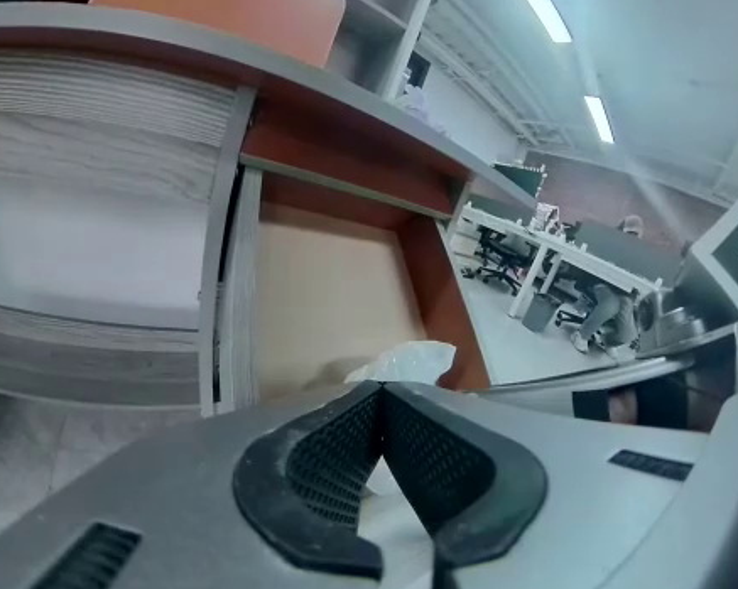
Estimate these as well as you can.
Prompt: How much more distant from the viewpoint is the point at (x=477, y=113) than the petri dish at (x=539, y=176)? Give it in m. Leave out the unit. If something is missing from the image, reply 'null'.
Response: null

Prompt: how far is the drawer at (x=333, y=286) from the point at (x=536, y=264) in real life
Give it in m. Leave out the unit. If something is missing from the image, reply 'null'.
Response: 2.22

